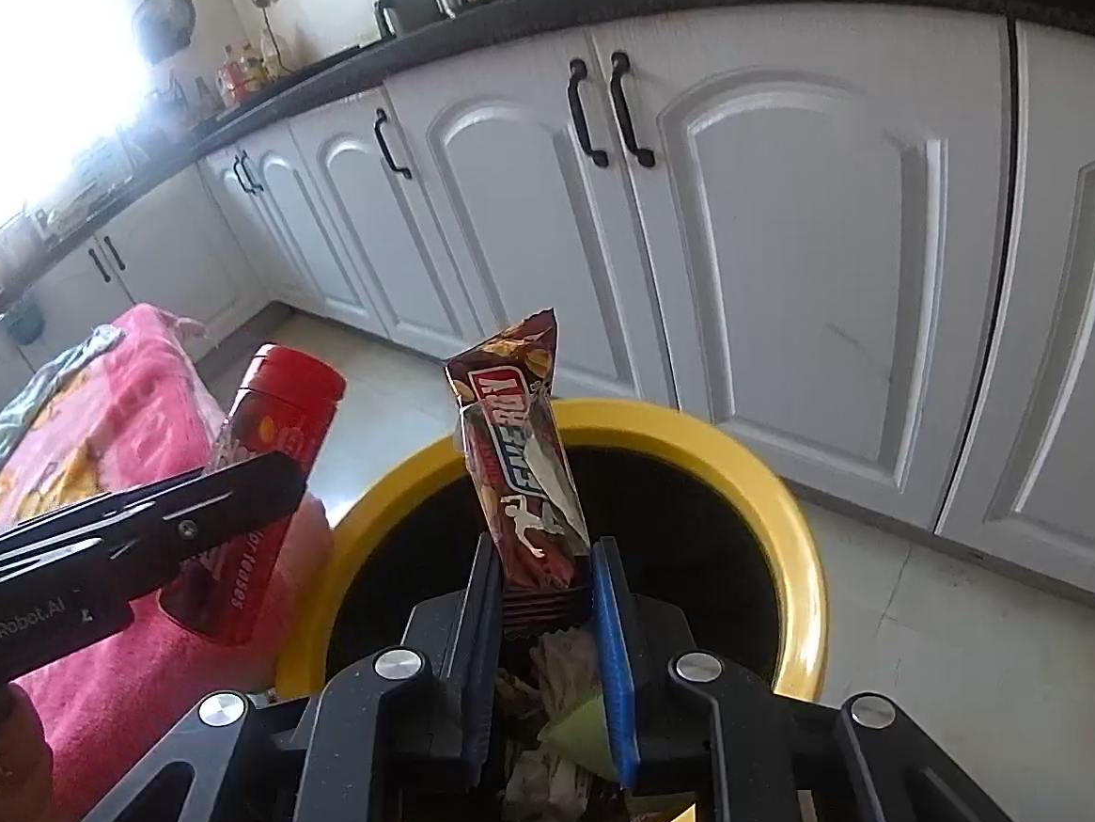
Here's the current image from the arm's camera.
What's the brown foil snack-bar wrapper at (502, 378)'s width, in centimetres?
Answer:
That'd be about 2.3cm.
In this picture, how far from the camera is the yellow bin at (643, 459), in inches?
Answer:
The depth is 12.7in.
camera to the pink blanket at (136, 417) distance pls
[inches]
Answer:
16.9in from the camera.
